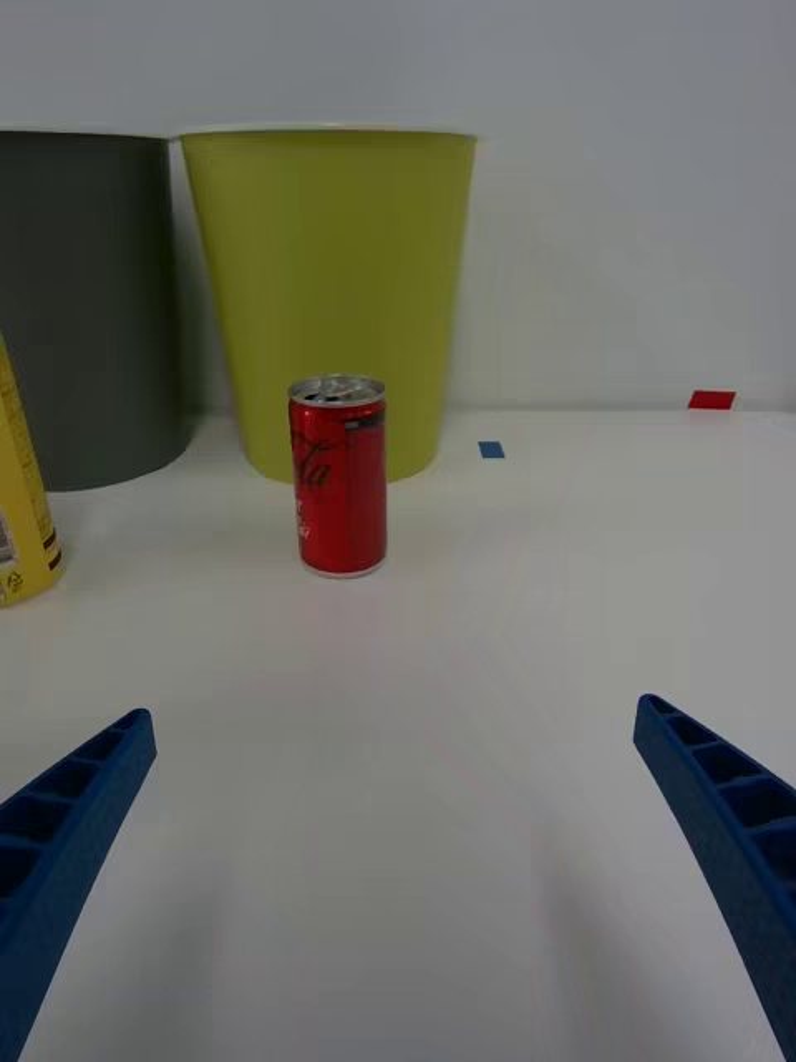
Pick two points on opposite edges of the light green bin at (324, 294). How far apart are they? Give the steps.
True span ≈ 16.9 cm
Edge pixels: (214, 306), (455, 306)
Apparent span = 455 − 214 = 241 px
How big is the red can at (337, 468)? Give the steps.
True span ≈ 11.1 cm
Edge pixels: (336, 375), (340, 574)
Apparent span = √((340 − 336)² + (574 − 375)²) = 199 px
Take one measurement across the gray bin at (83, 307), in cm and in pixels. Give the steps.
True span ≈ 22.3 cm
Edge pixels: (69, 133), (117, 483)
Apparent span = √((117 − 69)² + (483 − 133)²) = 353 px
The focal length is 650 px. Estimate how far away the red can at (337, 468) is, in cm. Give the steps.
Depth = focal length × true span ÷ apparent span = 650 × 11.1 ÷ 199 = 36.3 cm
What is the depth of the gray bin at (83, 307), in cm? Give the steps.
Depth = focal length × true span ÷ apparent span = 650 × 22.3 ÷ 353 = 41.1 cm
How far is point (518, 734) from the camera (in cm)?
27.1
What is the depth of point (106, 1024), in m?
0.177
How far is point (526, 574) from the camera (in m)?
0.378
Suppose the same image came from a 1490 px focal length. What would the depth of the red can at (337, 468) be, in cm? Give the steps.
Depth = focal length × true span ÷ apparent span = 1490 × 11.1 ÷ 199 = 83.1 cm
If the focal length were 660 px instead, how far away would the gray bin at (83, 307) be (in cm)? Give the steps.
Depth = focal length × true span ÷ apparent span = 660 × 22.3 ÷ 353 = 41.7 cm
